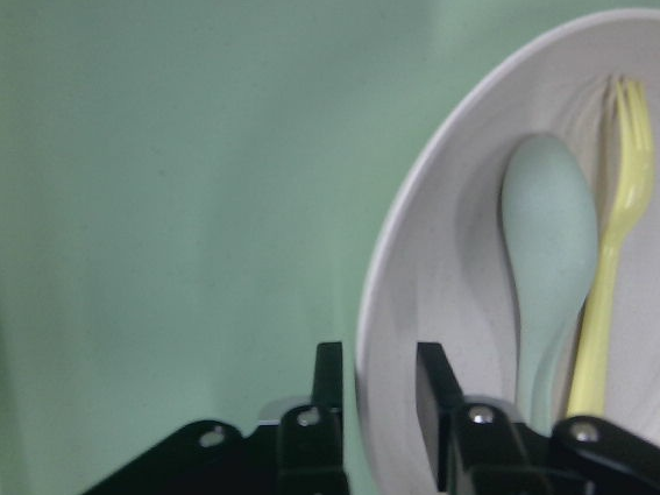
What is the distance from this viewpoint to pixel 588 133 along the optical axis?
179 millimetres

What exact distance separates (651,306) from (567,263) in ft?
0.261

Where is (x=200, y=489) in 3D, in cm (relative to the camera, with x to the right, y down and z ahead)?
(-2.4, 4.4, 10.0)

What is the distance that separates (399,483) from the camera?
0.182 metres

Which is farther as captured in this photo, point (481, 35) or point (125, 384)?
point (481, 35)

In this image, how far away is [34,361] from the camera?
14.2cm

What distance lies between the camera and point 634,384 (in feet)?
0.749

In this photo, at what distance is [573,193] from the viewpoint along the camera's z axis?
0.556 ft

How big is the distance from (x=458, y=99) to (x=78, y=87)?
108 millimetres

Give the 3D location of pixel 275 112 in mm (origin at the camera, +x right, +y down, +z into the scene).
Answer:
(-15, -38, 154)

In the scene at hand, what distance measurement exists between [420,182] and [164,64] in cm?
7.9

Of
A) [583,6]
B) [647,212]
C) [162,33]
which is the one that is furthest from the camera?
[647,212]

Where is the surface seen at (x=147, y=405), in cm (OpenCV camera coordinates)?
(-5.1, 4.4, 15.2)

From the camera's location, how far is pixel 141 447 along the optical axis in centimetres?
15.6

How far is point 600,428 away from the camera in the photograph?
0.345ft

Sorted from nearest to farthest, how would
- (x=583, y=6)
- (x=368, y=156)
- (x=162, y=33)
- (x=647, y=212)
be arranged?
(x=162, y=33) < (x=368, y=156) < (x=583, y=6) < (x=647, y=212)

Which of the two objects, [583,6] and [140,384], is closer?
[140,384]

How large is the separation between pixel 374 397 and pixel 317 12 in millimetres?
117

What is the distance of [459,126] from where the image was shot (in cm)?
16.6

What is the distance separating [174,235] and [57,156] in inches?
1.33

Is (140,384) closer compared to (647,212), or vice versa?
(140,384)

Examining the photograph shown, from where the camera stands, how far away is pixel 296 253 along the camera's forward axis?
0.522 feet
